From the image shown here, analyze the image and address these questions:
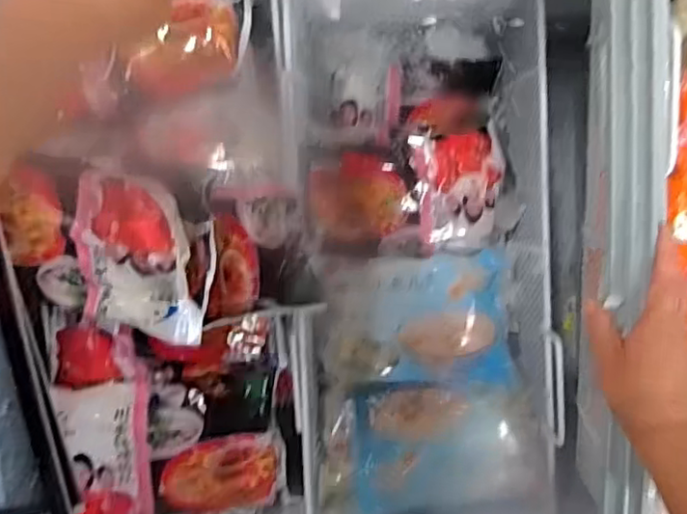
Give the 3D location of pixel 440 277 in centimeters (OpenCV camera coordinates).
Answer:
(10.7, 2.2, 69.2)

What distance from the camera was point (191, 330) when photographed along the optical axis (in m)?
0.593

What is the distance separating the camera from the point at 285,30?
2.129 ft

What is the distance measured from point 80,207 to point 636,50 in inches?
18.32

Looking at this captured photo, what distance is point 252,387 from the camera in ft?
2.246

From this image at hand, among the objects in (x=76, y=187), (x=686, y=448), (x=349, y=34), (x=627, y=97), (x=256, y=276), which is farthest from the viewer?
(x=349, y=34)

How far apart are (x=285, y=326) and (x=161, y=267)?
161mm

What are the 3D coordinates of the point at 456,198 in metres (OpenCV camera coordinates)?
(0.125, -0.065, 0.690)

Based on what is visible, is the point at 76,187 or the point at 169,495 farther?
the point at 169,495

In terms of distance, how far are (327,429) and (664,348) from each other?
0.404 metres

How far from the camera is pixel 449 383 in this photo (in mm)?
695

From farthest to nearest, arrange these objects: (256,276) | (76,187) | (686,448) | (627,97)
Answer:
(256,276), (76,187), (627,97), (686,448)

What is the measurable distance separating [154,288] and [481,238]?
344 mm

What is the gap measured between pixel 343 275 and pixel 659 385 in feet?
1.212

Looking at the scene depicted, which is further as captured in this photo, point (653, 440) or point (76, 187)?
point (76, 187)

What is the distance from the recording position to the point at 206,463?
26.09 inches

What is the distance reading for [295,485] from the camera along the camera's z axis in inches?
27.63

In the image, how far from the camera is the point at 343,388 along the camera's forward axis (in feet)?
2.327

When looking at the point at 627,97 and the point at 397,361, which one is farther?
the point at 397,361

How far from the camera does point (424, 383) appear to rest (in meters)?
0.691

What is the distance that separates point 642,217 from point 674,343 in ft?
0.304

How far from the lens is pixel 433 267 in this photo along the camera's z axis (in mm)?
692

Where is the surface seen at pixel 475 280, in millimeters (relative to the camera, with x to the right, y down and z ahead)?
(147, 26, 699)
